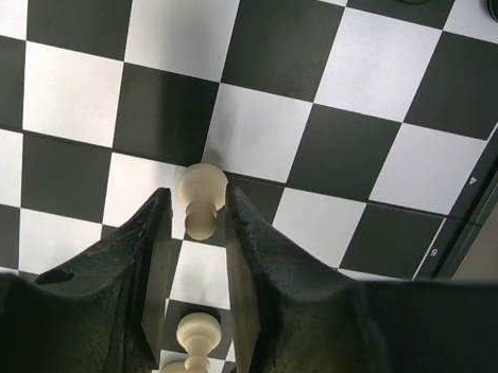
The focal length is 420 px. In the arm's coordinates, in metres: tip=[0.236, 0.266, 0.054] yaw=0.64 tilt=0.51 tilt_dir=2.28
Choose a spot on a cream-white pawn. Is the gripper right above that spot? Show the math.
Cream-white pawn: pixel (201, 189)
Where the gripper would land: (199, 190)
Offset right in the image ≈ 0.000 m
Offset up in the image ≈ -0.001 m
Image right, in the arm's axes = (cos(yaw), sin(yaw)) = (cos(0.64), sin(0.64)) = (0.802, 0.597)
Image up, in the arm's axes = (-sin(yaw), cos(yaw)) = (-0.597, 0.802)
Move = offset right × image right + offset up × image up = 0.000 × (0.802, 0.597) + (-0.001) × (-0.597, 0.802) = (0.001, -0.001) m
Goal = tip + move = (0.236, 0.266) + (0.001, -0.001) = (0.237, 0.265) m
Distance to move = √(0.001² + (-0.001)²) = 0.001 m
Lined up (within 0.02 m)? 0.001 < 0.02, so yes
